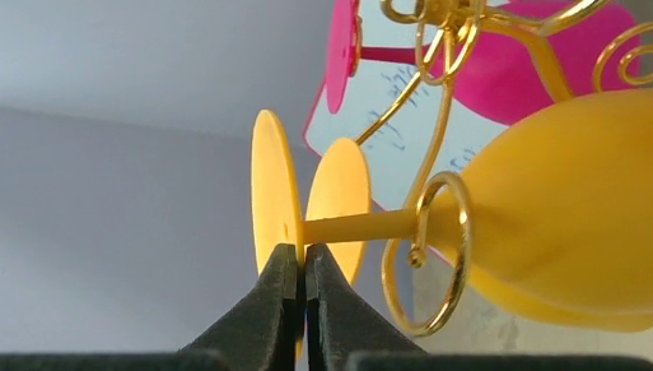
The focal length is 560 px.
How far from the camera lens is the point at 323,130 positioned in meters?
0.782

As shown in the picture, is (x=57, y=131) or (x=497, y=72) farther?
(x=57, y=131)

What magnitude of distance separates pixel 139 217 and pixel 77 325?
0.204m

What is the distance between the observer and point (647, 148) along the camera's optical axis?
0.484 feet

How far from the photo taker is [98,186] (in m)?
0.954

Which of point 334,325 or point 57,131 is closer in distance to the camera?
point 334,325

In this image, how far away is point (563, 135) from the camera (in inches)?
5.97

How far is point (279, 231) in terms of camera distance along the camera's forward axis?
159 millimetres

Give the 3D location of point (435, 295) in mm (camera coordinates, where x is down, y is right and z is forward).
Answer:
(178, 177, 900)

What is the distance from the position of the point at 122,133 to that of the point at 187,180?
14.6 centimetres

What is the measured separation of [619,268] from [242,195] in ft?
2.971

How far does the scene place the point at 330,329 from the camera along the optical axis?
86 millimetres

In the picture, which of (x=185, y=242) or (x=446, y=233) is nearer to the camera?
(x=446, y=233)

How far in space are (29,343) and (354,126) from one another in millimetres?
605

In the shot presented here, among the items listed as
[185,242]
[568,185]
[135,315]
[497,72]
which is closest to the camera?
[568,185]

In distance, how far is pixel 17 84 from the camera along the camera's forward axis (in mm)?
880

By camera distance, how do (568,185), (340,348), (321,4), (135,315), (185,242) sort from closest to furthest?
(340,348) < (568,185) < (321,4) < (135,315) < (185,242)

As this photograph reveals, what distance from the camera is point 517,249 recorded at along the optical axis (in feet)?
0.486

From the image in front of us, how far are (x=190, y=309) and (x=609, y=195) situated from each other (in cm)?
86.2

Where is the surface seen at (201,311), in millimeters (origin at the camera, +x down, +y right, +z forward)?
(214, -212, 928)

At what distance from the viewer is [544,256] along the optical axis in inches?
5.83

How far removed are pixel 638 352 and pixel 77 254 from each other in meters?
0.809

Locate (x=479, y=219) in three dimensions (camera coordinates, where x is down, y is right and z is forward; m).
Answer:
(0.009, 0.041, 0.149)
